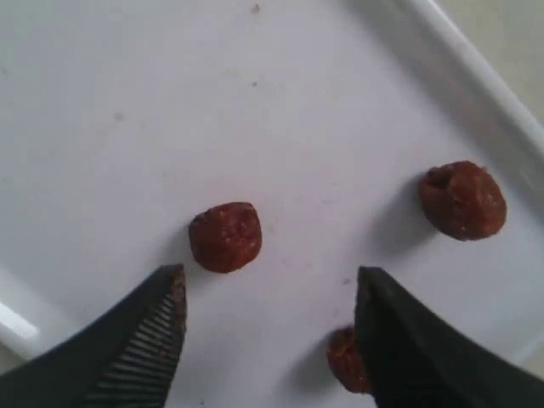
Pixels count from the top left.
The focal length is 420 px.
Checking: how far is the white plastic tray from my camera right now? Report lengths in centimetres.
14.9 centimeters
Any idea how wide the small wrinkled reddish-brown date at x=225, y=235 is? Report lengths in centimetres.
2.6 centimeters
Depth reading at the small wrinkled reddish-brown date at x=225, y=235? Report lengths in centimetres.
14.1 centimeters
